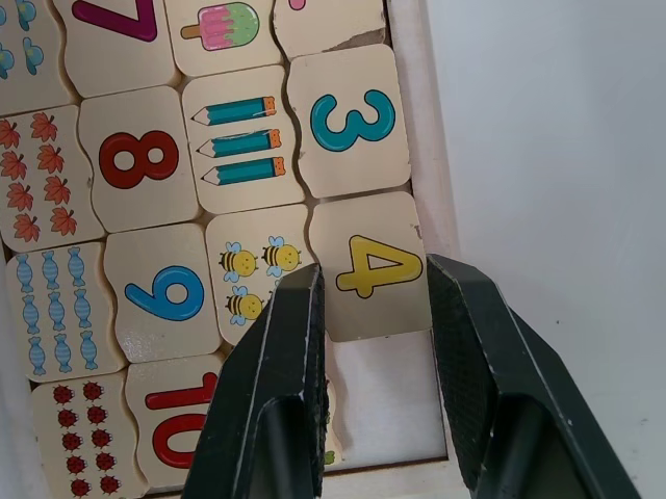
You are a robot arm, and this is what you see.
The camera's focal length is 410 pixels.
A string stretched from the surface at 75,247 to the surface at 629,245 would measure 0.15 metres.
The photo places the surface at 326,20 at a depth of 0.10 metres.
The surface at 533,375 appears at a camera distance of 0.06 metres.
